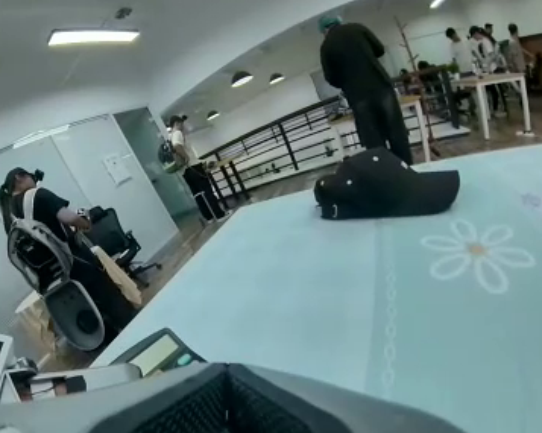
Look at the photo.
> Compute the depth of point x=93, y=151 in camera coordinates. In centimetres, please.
278.8 cm
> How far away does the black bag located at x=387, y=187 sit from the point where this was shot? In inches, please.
16.0 in
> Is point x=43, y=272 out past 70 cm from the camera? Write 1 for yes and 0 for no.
1
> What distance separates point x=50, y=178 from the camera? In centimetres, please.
216.7 cm
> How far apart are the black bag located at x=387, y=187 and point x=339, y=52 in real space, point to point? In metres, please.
2.070 m
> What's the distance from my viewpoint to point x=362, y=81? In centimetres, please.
195.3 cm
